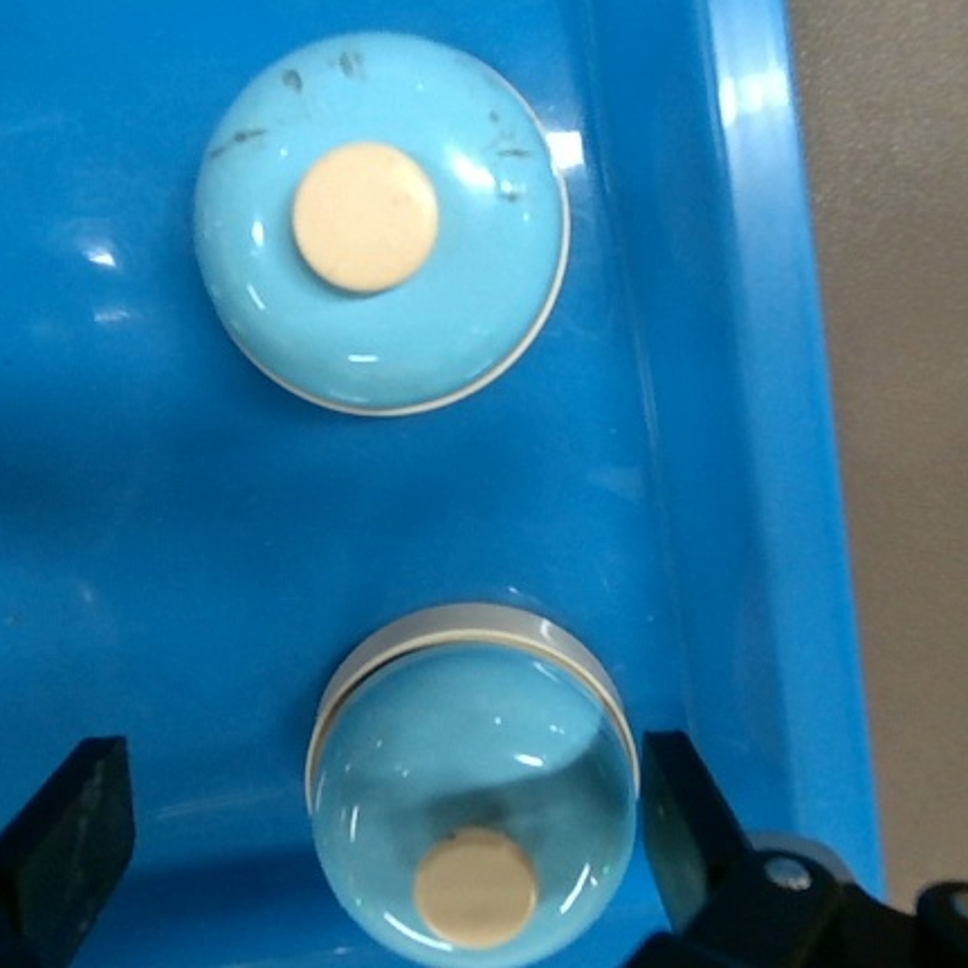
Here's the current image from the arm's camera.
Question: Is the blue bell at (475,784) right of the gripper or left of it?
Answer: right

